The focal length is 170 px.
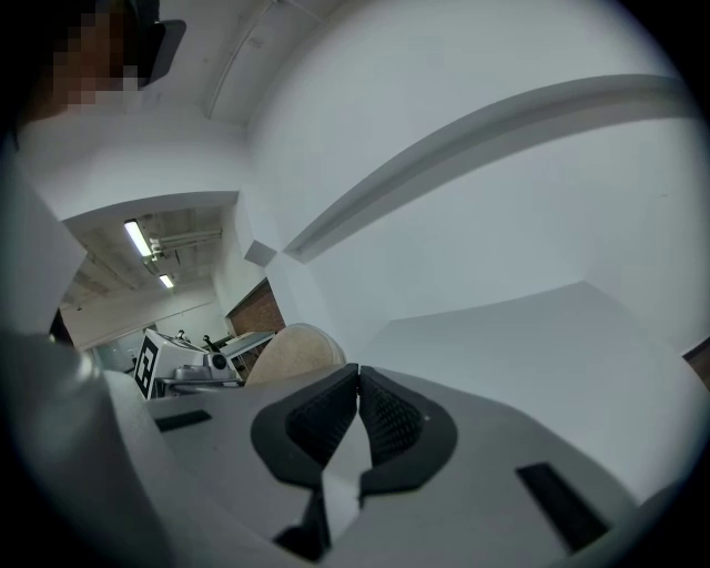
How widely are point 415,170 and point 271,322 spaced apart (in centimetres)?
257.0

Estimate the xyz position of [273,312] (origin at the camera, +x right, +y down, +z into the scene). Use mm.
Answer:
(-1173, 400, 2220)

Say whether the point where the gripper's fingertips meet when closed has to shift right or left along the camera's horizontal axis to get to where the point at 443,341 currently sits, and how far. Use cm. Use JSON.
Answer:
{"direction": "right", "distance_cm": 33.5}

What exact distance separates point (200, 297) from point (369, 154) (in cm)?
693.1

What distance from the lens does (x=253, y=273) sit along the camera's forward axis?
1964 mm

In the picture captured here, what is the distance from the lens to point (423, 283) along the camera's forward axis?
85.3 cm

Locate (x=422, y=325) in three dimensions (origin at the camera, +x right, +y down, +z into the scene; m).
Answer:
(0.324, 0.205, 0.785)

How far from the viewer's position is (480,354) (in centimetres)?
41.3

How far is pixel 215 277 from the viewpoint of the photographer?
13.755 ft

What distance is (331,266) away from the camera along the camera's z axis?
1232mm

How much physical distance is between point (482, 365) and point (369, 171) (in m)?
0.86

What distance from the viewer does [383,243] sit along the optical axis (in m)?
0.93

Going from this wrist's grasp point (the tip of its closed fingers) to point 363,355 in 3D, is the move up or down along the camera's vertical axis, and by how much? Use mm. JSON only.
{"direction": "down", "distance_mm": 271}

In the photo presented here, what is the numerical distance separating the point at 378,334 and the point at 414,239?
1.776 feet

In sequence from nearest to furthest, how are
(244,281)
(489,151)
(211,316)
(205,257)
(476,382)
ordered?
(476,382)
(489,151)
(244,281)
(205,257)
(211,316)

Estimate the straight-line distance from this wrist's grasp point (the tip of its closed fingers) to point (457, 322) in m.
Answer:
0.72

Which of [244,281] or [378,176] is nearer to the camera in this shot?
[378,176]

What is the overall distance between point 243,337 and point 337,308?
9.422 feet

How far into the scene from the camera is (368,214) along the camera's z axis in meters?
0.94

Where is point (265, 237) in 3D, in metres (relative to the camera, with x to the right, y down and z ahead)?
(-0.734, -0.374, 1.239)

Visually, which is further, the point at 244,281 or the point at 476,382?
the point at 244,281

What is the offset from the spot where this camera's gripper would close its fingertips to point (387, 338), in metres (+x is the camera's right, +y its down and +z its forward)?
(0.162, 0.218, 0.692)

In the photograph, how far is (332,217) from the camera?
41.80 inches

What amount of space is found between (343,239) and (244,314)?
343.9 cm

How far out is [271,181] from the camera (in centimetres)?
118.2

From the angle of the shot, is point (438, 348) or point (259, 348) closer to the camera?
point (438, 348)

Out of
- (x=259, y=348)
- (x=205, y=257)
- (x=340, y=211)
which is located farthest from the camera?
(x=205, y=257)
